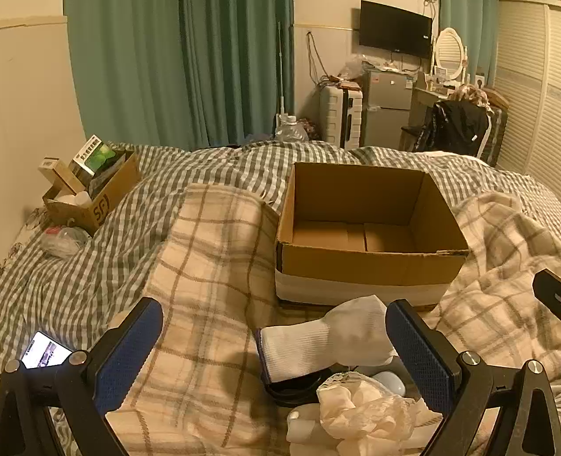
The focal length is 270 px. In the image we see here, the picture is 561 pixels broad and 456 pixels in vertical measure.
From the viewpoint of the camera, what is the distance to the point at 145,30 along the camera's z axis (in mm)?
1083

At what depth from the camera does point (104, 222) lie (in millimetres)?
435

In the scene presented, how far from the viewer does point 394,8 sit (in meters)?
1.61

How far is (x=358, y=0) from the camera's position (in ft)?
5.33

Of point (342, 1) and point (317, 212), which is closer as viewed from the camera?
point (317, 212)

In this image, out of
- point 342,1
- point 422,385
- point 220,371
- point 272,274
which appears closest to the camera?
point 422,385

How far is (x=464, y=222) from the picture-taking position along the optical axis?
1.231 ft

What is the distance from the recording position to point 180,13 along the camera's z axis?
1.59 m

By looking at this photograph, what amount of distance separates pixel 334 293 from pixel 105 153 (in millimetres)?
544

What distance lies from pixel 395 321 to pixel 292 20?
2.42 m

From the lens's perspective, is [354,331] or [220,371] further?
[220,371]

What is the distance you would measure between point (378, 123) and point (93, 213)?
2.06 metres

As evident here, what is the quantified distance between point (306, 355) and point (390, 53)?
255.0 cm

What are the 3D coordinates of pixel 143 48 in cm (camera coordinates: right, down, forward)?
(-74.3, -98.2, 110.1)

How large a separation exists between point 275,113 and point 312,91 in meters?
0.39

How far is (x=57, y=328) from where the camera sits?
29.4 cm

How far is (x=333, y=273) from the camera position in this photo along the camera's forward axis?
27.3 centimetres

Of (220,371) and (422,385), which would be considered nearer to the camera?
(422,385)

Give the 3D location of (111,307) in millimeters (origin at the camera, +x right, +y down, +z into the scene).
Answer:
(-212, 101, 282)

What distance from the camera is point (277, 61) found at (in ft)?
6.63

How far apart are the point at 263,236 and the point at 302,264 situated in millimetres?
110

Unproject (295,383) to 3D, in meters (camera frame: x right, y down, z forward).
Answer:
(0.015, 0.140, 0.216)

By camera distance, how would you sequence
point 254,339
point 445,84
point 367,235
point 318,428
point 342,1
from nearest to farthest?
point 318,428, point 254,339, point 367,235, point 342,1, point 445,84
